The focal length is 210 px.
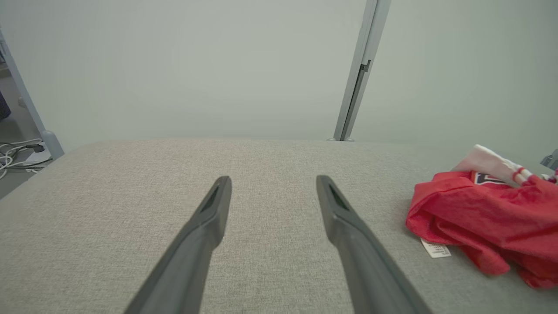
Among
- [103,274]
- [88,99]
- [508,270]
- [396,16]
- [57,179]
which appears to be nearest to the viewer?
[103,274]

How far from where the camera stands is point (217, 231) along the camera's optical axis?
0.267 feet

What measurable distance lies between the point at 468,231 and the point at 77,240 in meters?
0.408

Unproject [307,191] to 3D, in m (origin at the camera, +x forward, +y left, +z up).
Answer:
(0.297, -0.040, -0.033)

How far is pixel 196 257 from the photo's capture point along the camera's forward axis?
0.216 ft

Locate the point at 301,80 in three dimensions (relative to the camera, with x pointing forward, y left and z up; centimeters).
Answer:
(65.7, -7.4, 27.0)

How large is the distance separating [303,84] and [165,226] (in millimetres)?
577

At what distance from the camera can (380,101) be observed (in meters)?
0.726

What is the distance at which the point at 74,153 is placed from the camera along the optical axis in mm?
375

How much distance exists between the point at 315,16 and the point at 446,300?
65.3cm

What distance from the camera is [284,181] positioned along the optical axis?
0.314m

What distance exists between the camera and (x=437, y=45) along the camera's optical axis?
62.9 centimetres

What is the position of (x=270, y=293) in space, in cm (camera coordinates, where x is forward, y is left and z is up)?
(18.5, 0.7, -11.0)

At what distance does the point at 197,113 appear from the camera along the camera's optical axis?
688 millimetres

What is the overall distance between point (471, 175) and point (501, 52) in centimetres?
74.1

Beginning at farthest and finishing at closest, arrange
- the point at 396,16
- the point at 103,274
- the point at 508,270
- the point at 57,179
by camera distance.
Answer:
the point at 396,16 → the point at 57,179 → the point at 508,270 → the point at 103,274

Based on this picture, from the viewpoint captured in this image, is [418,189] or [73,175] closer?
[418,189]

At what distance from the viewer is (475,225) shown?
0.202m

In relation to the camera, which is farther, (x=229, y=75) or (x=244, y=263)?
(x=229, y=75)

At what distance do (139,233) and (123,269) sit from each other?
4.0cm

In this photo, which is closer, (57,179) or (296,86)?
(57,179)

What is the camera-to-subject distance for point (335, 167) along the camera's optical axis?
35.6cm

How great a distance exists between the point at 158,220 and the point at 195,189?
0.060 m
